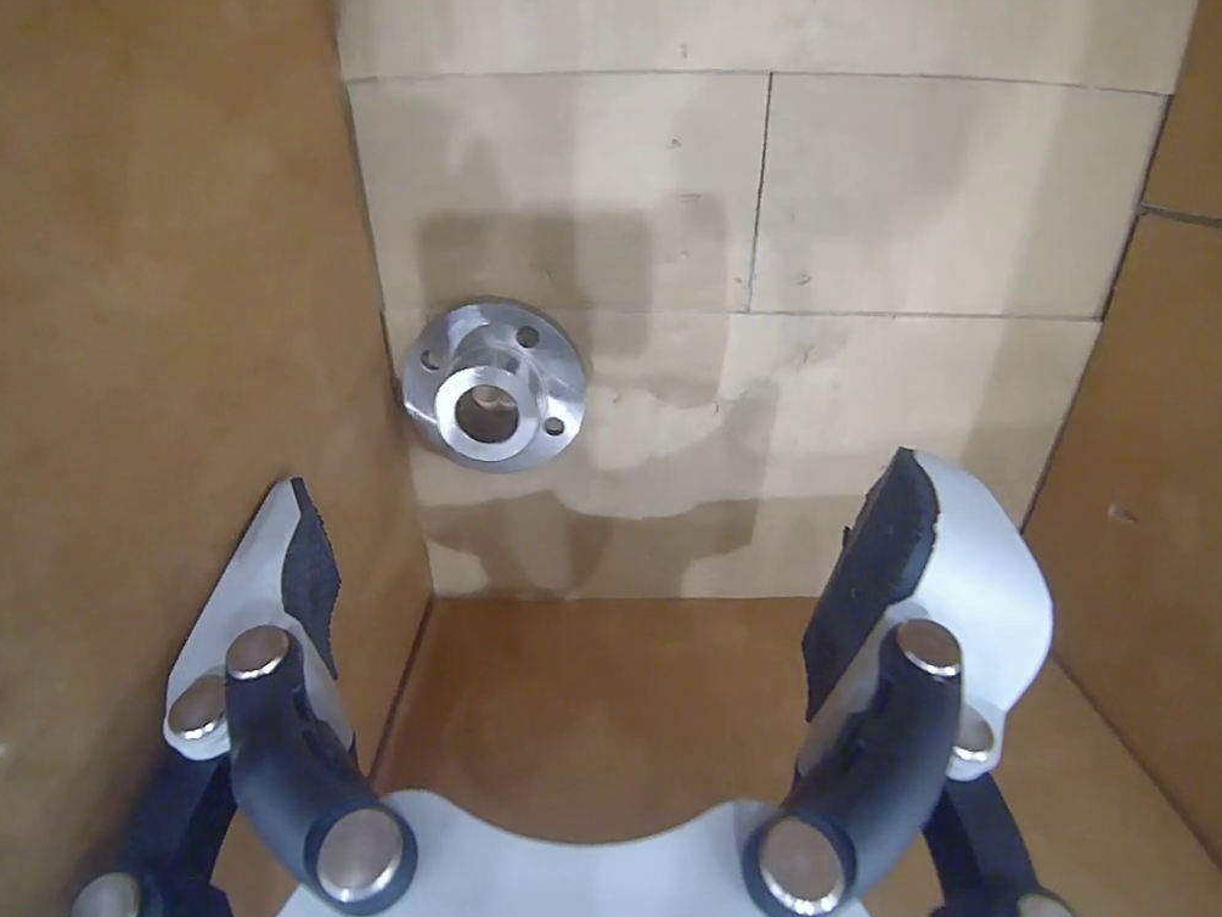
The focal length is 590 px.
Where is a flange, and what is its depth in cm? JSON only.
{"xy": [477, 369], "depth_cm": 18.2}
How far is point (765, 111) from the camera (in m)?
0.16
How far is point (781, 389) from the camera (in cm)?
20.3
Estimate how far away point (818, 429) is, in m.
0.21
